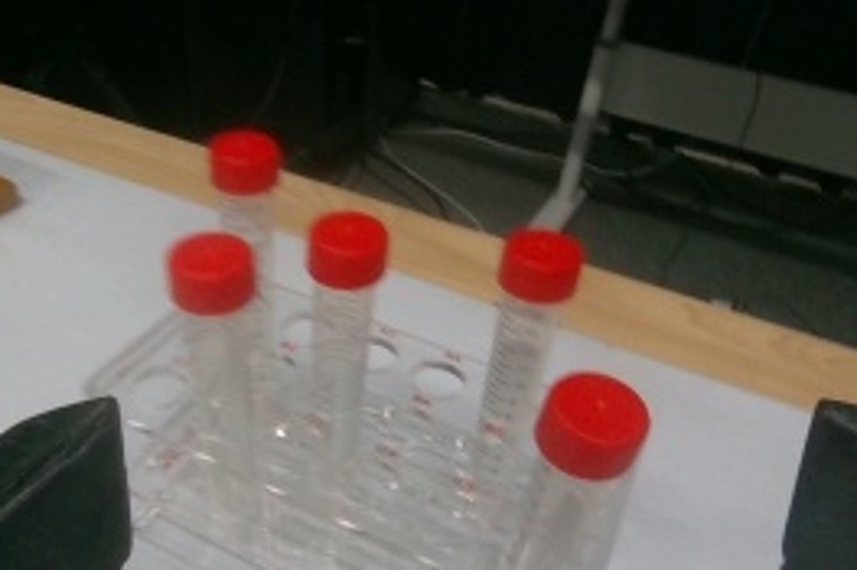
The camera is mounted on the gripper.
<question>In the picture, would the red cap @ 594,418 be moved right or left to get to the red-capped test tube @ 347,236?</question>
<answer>Left.</answer>
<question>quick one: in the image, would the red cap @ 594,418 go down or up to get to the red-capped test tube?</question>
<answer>Up.</answer>
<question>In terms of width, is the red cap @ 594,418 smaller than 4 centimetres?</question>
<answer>Yes.</answer>
